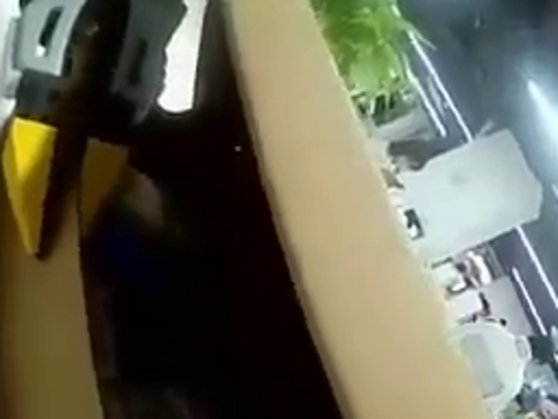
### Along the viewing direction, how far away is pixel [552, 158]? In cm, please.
approximately 394.3 cm

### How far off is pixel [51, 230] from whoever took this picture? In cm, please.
approximately 15.6 cm

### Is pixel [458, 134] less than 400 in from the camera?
yes

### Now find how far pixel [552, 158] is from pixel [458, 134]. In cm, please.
approximately 111.8 cm

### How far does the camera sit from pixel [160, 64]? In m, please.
approximately 0.201 m

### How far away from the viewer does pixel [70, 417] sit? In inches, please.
approximately 4.8 in

